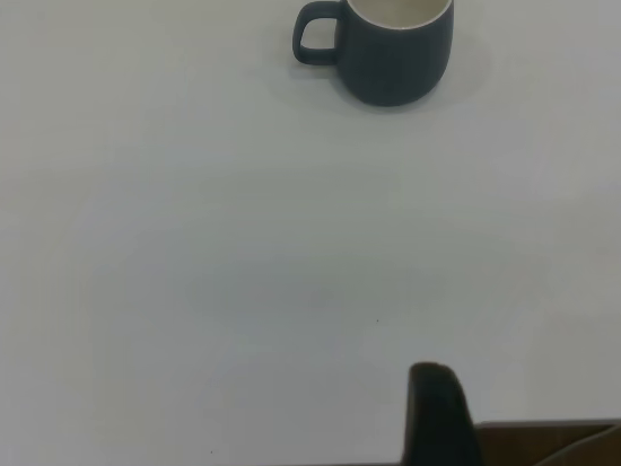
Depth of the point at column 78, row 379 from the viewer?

The depth is 18.5 in.

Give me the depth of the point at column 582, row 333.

It's 19.0 in away.

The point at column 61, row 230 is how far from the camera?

The camera is 20.6 in from the point at column 61, row 230.

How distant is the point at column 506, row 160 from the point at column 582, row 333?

They're about 5.8 in apart.

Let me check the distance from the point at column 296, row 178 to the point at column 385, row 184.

Roughly 2.7 in.

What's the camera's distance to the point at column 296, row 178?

It's 21.4 in away.

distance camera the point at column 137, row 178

That's 21.4 in.

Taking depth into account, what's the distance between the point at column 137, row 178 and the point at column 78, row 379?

Just about 6.3 in.

